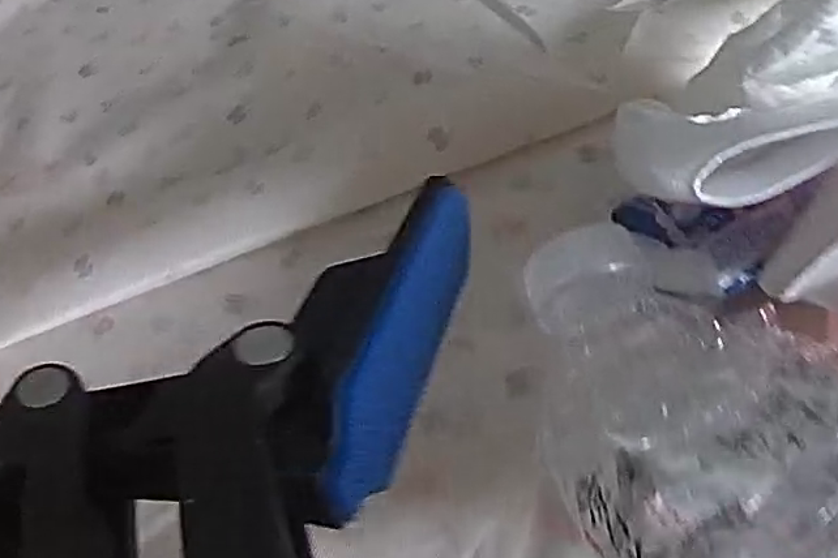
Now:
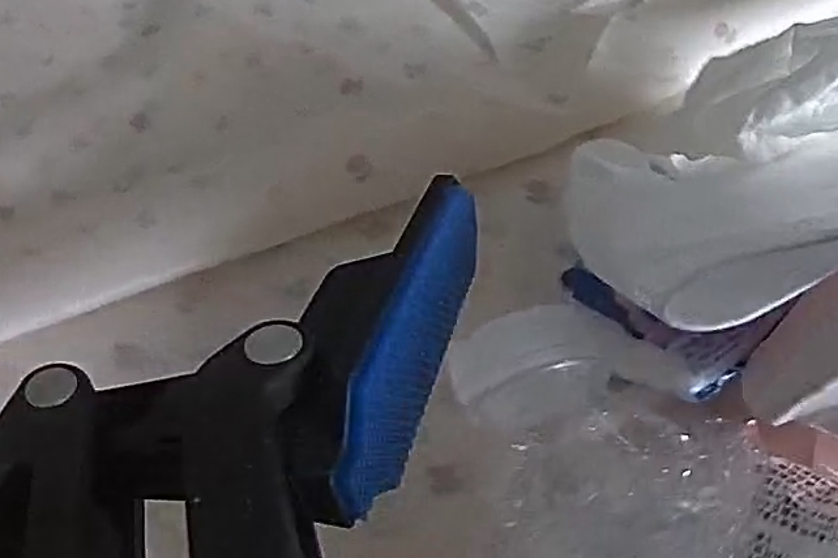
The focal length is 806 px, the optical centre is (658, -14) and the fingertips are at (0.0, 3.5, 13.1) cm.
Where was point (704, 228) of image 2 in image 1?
[724, 155]
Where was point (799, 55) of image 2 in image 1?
[785, 16]
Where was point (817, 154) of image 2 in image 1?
[814, 99]
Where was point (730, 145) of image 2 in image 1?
[738, 93]
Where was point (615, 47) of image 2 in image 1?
[646, 35]
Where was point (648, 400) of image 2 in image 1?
[684, 299]
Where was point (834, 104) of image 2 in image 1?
[820, 55]
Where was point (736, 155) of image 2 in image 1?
[745, 103]
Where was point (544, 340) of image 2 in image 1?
[601, 252]
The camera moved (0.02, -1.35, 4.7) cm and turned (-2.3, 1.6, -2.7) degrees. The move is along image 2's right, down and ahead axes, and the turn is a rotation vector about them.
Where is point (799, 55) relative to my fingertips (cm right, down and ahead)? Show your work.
Same point in image 1: (785, 16)
Lens distortion: small
Without the rotation = (785, 16) rotated by (2.3, -1.6, 2.7) degrees = (761, -11)
Parallax in y = -11 - 55 = -66 px
Pixels from centre = -11 - (-14) = 3 px
Depth = (focal length × move down - pixels from centre × move ahead) / parallax = (806 × (-1.35) - 3 × 4.7) / (-66) = (-1088.1 - 14.1) / (-66) = -1102.2 / (-66) = 16.7 cm
Right of the camera = (x - centre x) × depth / focal length = (799 - 658) × 16.7 / 806 = 2.9 cm
Down from the camera = (y - centre y) × depth / focal length = (55 - (-14)) × 16.7 / 806 = 1.4 cm
Offset = (right, down, depth) - fingertips = (2.9, 1.4, 16.7) - (0.0, 3.5, 13.1) = (2.9, -2.1, 3.6) cm
Would closing now pinch that exact spot? no
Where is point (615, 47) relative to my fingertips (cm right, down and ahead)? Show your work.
Same point in image 1: (646, 35)
Lens distortion: small
Without the rotation = (646, 35) rotated by (2.3, -1.6, 2.7) degrees = (622, 1)
Parallax in y = 1 - 47 = -46 px
Pixels from centre = 1 - (-14) = 15 px
Depth = (focal length × move down - pixels from centre × move ahead) / parallax = (806 × (-1.35) - 15 × 4.7) / (-46) = (-1088.1 - 70.5) / (-46) = -1158.6 / (-46) = 25.2 cm
Right of the camera = (x - centre x) × depth / focal length = (615 - 658) × 25.2 / 806 = -1.3 cm
Down from the camera = (y - centre y) × depth / focal length = (47 - (-14)) × 25.2 / 806 = 1.9 cm
Offset = (right, down, depth) - fingertips = (-1.3, 1.9, 25.2) - (0.0, 3.5, 13.1) = (-1.3, -1.6, 12.1) cm
Would closing now pinch that exact spot? no
